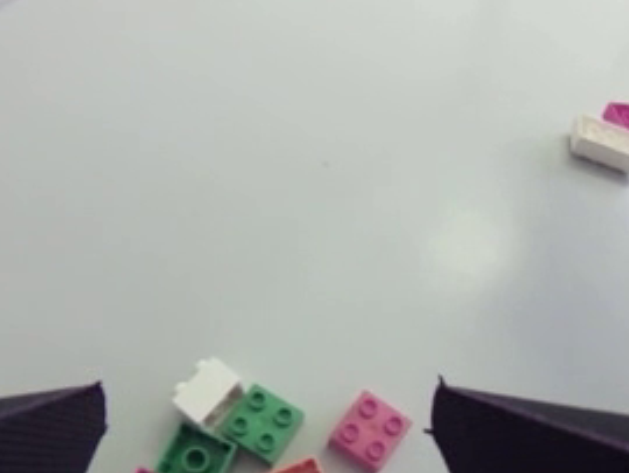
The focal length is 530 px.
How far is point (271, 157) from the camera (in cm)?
37.7
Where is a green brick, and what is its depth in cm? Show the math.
Location: (259, 425)
Endpoints: (235, 406), (290, 441)
Size in pixels = √((290 - 235)² + (441 - 406)²) = 65 px
Physical size ≈ 3.3 cm
Distance = focal length × physical size / size in pixels = 530 × 3.3 / 65 = 26.9 cm
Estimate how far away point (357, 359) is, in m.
0.294
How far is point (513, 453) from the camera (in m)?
0.078
